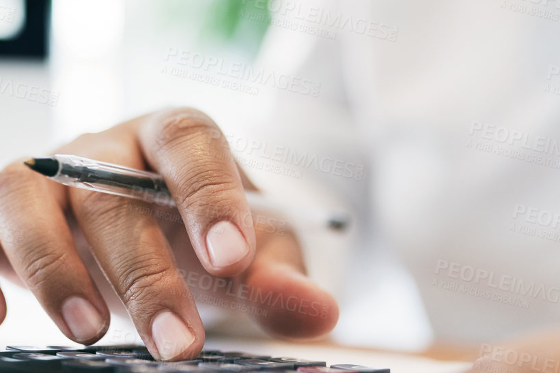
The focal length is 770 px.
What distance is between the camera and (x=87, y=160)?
0.31 metres

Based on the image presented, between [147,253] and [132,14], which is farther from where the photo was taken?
[132,14]

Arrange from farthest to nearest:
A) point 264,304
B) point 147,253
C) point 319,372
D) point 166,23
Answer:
1. point 166,23
2. point 264,304
3. point 147,253
4. point 319,372

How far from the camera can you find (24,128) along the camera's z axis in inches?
27.8

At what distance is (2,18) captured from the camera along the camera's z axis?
68 cm

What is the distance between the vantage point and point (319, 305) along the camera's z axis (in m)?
0.41

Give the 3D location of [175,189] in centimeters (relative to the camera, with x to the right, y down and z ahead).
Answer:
(-5, 0, 36)

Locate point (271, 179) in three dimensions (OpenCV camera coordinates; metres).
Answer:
(-0.01, -0.01, 0.65)

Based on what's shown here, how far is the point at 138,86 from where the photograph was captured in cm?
203

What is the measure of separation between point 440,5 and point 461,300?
0.26 meters

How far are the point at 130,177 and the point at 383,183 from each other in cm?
36

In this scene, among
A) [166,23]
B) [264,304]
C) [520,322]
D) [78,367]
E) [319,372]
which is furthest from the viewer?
[166,23]

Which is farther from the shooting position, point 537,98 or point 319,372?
point 537,98

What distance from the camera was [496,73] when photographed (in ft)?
2.12

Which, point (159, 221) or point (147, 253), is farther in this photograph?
point (159, 221)

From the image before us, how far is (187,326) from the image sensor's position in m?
0.32

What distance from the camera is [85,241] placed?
0.42 m

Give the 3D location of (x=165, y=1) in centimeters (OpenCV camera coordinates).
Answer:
(-29, -47, 197)

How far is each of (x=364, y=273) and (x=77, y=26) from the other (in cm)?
122

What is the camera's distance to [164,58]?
1962mm

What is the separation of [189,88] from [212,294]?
170 centimetres

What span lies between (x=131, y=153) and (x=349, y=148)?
0.33 metres

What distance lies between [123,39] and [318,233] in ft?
5.01
